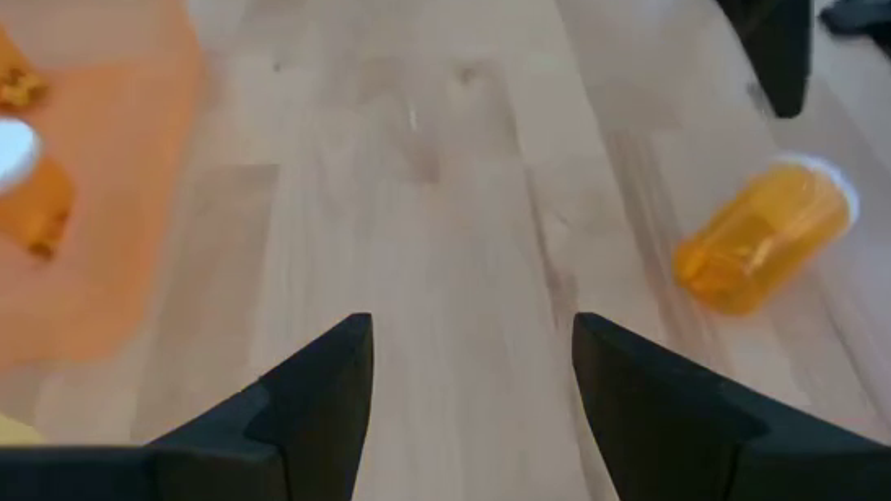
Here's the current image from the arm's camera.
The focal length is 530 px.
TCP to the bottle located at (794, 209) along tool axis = 4.5 inches
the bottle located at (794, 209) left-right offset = 5.6 inches right
